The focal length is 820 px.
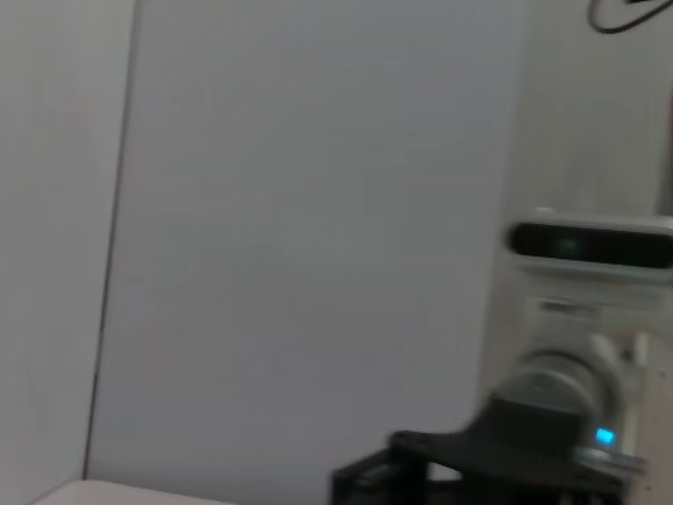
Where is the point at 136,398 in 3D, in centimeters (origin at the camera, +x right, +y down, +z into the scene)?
(-19.9, 14.5, 81.9)

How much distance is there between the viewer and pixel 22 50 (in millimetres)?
630

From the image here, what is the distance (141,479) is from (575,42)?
1.130 metres

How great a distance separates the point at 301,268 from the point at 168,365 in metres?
0.165

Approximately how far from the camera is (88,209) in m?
0.769

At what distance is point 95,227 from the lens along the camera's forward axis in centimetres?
78.6

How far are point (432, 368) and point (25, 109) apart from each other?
431 mm

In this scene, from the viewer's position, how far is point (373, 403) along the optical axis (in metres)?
0.800

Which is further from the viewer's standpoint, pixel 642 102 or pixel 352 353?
pixel 642 102

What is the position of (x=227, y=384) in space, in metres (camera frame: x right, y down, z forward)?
(-0.108, 0.131, 0.812)

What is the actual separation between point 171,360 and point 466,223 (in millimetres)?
318

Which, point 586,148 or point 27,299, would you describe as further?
point 586,148

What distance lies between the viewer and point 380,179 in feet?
2.619

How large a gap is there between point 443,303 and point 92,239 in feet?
1.114

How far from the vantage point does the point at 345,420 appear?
802 millimetres

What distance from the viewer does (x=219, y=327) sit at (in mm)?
812

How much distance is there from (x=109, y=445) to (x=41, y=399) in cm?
11.9

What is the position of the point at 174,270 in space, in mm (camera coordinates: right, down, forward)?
(-161, 18, 816)

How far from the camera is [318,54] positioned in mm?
802

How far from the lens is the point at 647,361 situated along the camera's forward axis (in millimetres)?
1538

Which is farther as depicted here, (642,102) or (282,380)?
(642,102)
